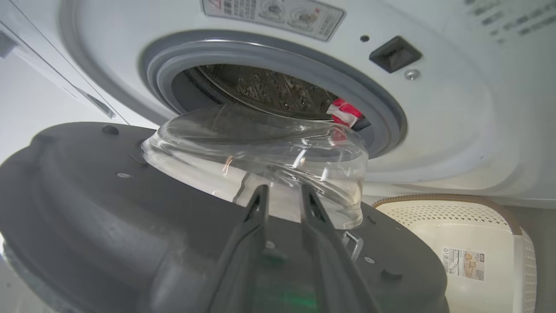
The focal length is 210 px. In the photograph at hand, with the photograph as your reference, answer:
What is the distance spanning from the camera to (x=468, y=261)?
17.98 inches

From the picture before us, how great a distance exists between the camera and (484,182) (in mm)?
317

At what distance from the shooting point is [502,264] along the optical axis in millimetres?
404

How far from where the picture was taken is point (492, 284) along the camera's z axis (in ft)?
1.344

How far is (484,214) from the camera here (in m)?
0.426

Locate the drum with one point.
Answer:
[269,91]

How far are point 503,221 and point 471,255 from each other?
0.100 metres

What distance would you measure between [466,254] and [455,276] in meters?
0.057

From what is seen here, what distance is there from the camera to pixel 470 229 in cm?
45.9

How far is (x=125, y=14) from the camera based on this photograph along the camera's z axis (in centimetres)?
18.5

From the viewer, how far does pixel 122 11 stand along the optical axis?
181 millimetres

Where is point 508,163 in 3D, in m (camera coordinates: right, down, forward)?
(0.290, -0.013, 0.251)

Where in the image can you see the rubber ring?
(278,58)

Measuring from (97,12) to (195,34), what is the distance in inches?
3.88

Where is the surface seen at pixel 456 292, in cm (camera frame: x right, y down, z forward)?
(39.3, 26.1, 44.6)
